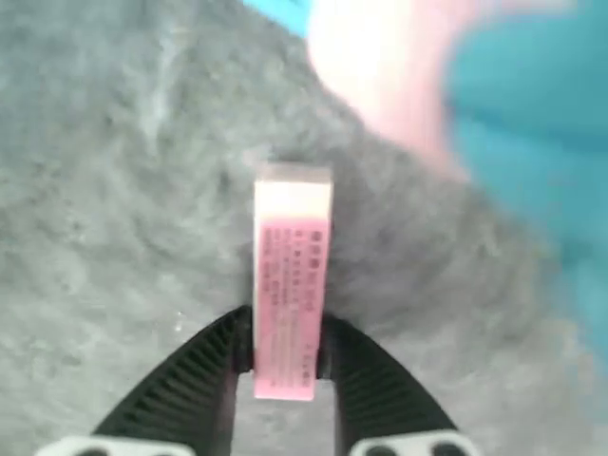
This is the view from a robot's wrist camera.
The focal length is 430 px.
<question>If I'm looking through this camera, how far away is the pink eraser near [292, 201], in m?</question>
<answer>Around 0.086 metres.</answer>
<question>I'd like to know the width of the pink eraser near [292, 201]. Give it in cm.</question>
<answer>About 1.5 centimetres, judging by the image.</answer>
